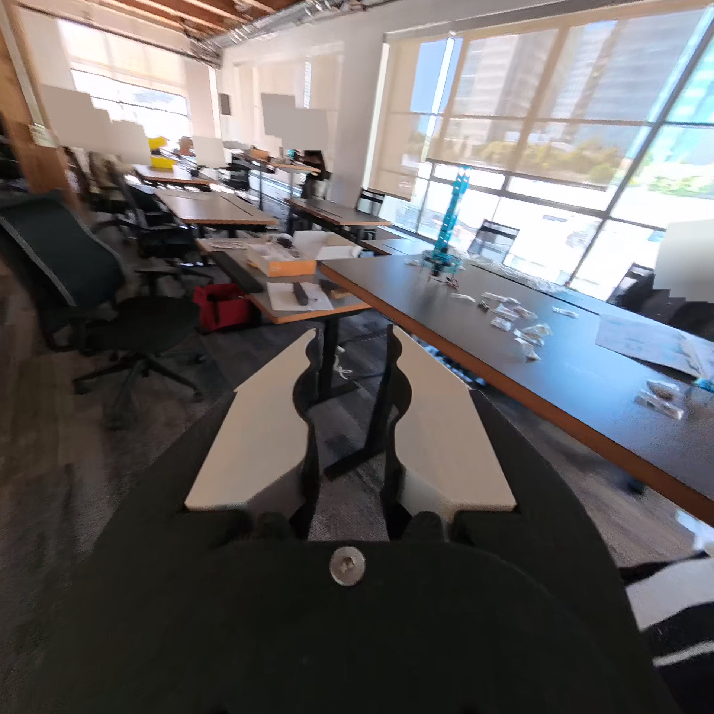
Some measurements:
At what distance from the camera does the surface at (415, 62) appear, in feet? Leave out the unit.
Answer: 13.8
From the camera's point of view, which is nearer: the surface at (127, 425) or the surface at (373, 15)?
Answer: surface at (127, 425)
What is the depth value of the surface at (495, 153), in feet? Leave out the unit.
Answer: 12.5
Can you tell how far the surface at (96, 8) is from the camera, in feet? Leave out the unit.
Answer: 15.2
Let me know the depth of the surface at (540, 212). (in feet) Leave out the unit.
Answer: 11.9
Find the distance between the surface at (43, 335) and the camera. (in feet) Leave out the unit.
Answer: 4.4
